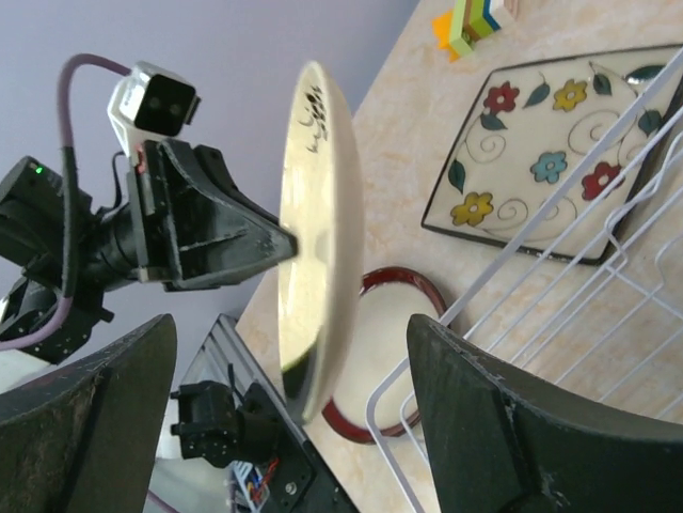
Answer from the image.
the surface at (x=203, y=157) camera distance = 31.1 cm
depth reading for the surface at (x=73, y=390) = 8.0 cm
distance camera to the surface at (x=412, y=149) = 64.9 cm
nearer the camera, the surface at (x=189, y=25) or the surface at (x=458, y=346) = the surface at (x=458, y=346)
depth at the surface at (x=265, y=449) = 58.8 cm
